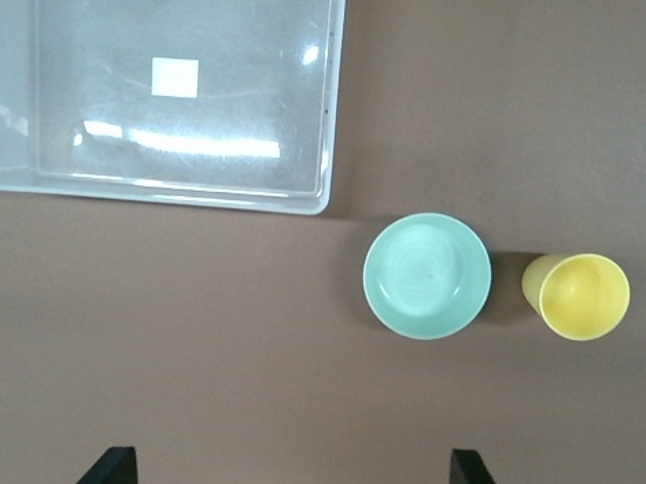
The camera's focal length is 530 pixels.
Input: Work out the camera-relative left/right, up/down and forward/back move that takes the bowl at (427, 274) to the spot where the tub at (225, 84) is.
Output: Left by 20.1 cm, then up by 18.6 cm, then back by 2.4 cm.
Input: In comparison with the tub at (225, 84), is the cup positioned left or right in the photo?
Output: Right.
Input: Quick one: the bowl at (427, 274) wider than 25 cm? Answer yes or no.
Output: No.
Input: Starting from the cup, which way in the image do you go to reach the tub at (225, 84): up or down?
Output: Up.
